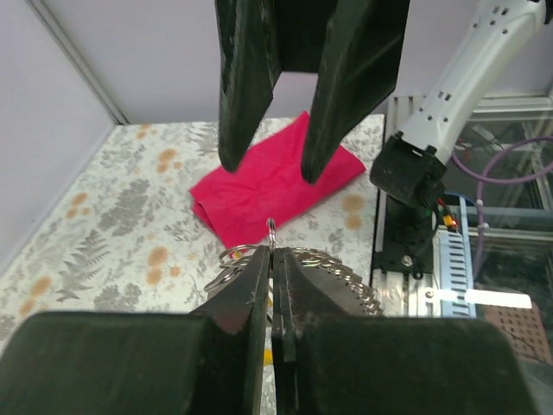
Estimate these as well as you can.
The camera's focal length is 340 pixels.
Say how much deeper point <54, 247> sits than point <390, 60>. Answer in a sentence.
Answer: Point <54, 247> sits 53.0 centimeters further back.
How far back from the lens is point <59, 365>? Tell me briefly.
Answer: About 3.1 centimeters.
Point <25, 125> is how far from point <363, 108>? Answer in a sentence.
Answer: I get 82.9 centimeters.
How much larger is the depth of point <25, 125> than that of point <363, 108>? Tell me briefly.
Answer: Just about 56.9 centimeters.
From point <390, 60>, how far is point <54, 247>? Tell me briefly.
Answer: Straight line: 74.8 centimeters.
